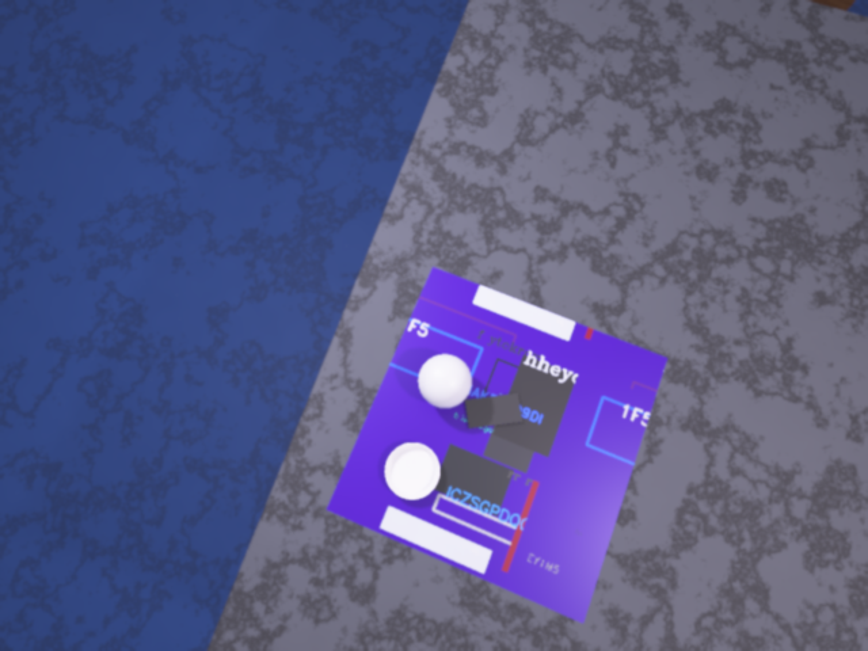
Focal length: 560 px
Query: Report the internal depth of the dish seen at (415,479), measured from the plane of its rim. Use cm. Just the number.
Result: 1
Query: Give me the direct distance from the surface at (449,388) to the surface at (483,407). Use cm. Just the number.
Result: 7
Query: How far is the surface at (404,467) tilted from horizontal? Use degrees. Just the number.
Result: 0
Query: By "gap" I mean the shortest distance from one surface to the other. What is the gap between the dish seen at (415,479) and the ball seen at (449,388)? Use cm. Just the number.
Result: 5
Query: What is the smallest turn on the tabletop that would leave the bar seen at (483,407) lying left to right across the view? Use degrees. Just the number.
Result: 7
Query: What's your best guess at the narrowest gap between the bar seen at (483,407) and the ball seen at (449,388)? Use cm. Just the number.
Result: 1
